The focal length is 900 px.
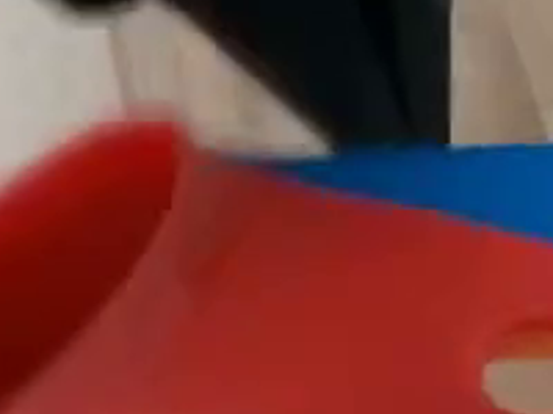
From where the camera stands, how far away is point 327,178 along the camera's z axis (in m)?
0.115

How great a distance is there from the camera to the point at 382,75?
0.131 m

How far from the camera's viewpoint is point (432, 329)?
9.8 cm

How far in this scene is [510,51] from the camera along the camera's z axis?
0.202m

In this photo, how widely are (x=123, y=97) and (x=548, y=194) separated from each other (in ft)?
0.505

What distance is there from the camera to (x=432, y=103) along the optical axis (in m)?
0.139

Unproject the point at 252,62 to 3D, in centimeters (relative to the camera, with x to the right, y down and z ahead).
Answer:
(-0.3, -1.9, 12.3)

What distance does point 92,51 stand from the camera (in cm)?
25.2

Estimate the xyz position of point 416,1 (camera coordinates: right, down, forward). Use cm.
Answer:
(2.0, -2.9, 12.8)

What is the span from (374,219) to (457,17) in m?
0.116

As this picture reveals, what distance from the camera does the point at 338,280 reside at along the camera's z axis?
10.3cm

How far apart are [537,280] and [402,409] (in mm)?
23

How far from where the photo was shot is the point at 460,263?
102 millimetres

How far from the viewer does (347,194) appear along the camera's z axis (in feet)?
0.367

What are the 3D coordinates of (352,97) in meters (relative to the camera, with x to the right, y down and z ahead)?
(0.011, -0.015, 0.130)
